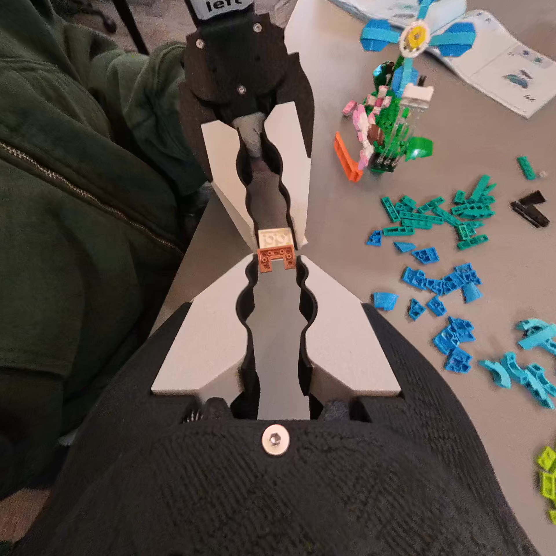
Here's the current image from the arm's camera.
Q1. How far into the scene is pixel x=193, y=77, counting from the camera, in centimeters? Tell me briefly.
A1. 15.9 centimeters.

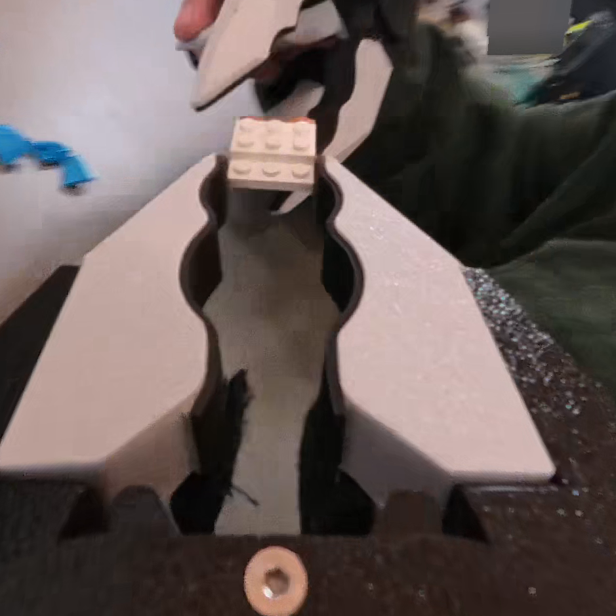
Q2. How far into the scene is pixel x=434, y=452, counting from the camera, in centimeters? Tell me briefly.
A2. 7.0 centimeters.

